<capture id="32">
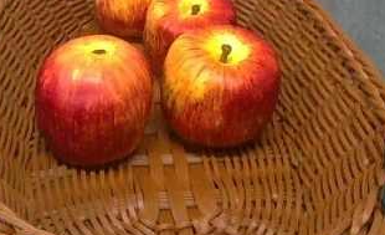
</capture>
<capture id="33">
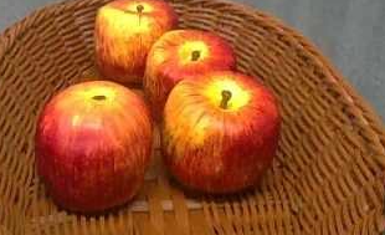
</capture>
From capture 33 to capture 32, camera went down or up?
down

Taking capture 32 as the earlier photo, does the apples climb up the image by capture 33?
no

